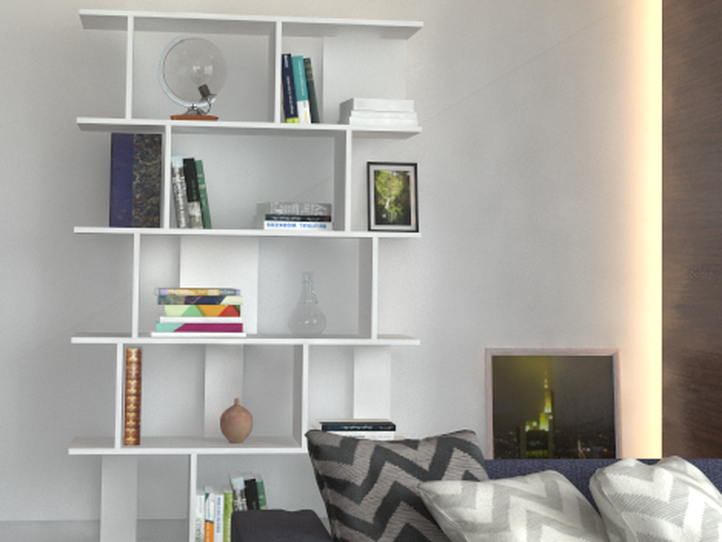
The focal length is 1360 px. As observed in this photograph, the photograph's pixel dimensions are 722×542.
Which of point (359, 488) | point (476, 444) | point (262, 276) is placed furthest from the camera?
point (262, 276)

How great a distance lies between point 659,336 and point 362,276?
115 cm

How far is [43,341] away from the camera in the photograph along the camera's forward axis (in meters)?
4.70

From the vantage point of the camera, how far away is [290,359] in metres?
4.84

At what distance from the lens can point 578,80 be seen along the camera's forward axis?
196 inches

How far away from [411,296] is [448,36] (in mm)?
953

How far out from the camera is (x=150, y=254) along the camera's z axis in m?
4.75

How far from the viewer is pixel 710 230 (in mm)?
4483

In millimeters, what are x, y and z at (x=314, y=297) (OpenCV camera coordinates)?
(-157, 90, 4629)

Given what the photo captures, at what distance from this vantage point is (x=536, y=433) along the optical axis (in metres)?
4.94

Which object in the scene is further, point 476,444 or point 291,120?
point 291,120

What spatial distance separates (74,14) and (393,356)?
165cm

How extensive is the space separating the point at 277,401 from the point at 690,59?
6.10ft

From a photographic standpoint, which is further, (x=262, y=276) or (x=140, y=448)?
(x=262, y=276)

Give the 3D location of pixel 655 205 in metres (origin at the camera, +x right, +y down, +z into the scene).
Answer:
(1.08, -0.24, 5.03)

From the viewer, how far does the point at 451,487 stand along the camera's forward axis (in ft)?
8.14

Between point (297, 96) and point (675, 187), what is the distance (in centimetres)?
136

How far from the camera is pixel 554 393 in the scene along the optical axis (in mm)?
4963

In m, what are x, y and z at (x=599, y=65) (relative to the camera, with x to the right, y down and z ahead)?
(0.88, -0.76, 5.00)

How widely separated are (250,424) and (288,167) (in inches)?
36.2

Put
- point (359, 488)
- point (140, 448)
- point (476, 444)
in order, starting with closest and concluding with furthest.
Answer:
1. point (359, 488)
2. point (476, 444)
3. point (140, 448)

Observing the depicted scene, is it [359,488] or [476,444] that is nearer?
[359,488]

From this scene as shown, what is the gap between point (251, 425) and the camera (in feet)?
15.1
